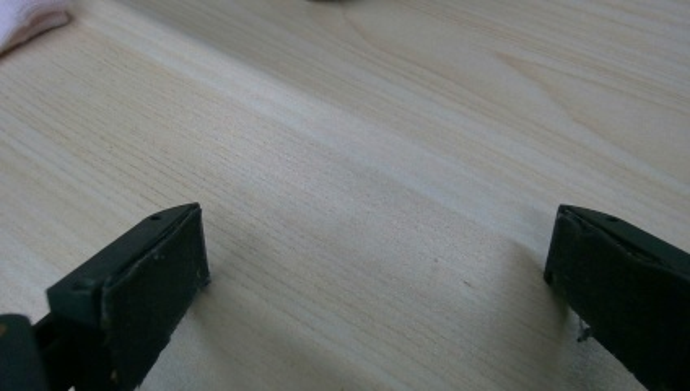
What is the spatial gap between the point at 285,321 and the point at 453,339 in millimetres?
43

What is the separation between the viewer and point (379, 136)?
11.9 cm

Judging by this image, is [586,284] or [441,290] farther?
[441,290]

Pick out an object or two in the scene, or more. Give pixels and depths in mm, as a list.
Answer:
- sock (25, 20): 143 mm

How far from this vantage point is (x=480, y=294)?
0.095 metres

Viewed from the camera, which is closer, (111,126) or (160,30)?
(111,126)

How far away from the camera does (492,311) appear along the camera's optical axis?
93 mm

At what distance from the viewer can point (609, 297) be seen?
0.224 feet

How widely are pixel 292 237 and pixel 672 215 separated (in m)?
0.115

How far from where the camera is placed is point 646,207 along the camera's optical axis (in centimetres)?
10.7

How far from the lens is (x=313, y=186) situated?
0.110 m

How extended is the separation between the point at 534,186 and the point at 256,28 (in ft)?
0.393

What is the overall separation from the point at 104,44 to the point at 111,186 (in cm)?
6.7

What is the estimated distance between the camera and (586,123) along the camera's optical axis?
0.400 ft

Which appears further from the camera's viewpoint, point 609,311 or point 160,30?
point 160,30

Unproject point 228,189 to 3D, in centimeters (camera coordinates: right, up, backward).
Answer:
(-3.6, 0.2, -10.9)

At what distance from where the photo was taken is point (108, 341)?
5.1 cm

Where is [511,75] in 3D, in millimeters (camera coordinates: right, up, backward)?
(63, 45, -132)
